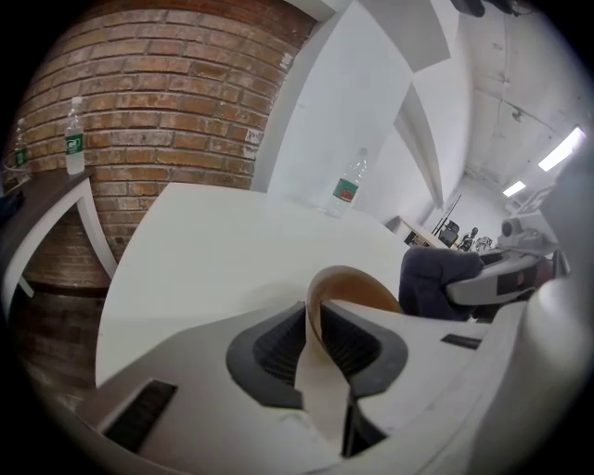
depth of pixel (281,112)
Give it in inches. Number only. 12.8
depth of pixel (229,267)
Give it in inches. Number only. 6.0
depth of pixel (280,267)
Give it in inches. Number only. 7.3
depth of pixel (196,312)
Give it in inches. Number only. 3.8
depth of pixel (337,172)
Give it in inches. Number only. 17.9
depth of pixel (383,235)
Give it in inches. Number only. 19.4
